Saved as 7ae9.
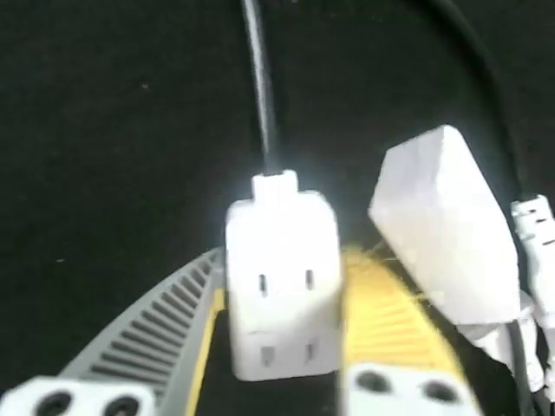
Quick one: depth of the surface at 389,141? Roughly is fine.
0.12m
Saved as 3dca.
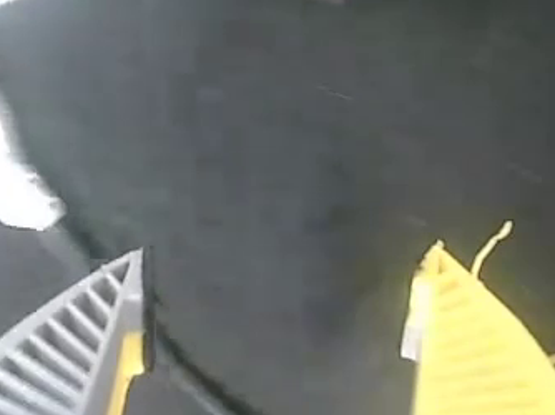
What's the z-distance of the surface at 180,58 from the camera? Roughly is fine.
0.17m
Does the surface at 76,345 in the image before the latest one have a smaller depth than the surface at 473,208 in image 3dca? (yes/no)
yes
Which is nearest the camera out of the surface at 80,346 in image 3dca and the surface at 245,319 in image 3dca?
the surface at 80,346 in image 3dca
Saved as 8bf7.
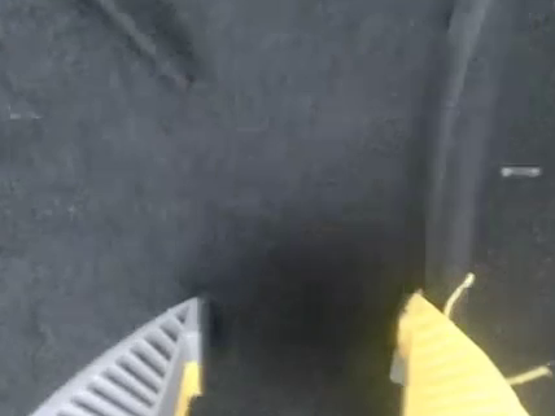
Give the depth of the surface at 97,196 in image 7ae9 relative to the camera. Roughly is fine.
0.11m
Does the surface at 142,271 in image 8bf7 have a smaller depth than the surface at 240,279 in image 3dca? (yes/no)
yes
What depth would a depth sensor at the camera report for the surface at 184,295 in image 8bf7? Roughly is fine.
0.12m
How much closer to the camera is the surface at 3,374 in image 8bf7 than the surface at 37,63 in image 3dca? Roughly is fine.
0.04m
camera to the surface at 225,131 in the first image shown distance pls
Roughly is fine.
0.11m
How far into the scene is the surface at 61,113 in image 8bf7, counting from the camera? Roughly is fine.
0.11m
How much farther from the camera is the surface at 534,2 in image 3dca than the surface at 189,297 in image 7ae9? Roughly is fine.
0.06m
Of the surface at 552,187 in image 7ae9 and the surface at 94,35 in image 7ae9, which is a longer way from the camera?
the surface at 552,187 in image 7ae9
